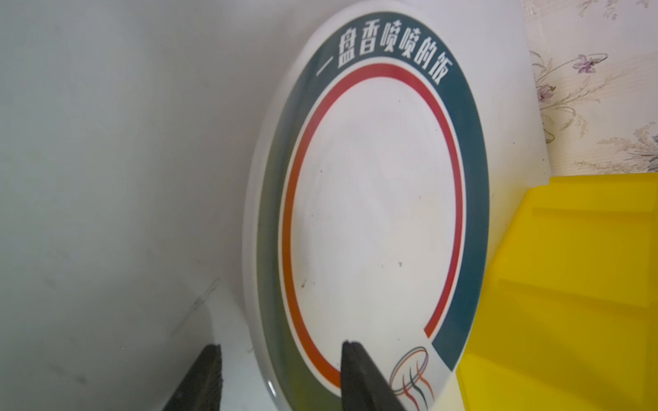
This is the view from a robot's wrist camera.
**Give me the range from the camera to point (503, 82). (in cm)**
29.1cm, roughly.

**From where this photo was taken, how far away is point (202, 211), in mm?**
92mm.

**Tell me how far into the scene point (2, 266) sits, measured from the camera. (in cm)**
I'd say 5.9cm.

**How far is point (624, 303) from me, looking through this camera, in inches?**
The camera is 8.1in from point (624, 303).

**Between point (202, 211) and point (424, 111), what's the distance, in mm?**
Approximately 131mm.

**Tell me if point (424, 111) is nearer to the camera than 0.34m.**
Yes.

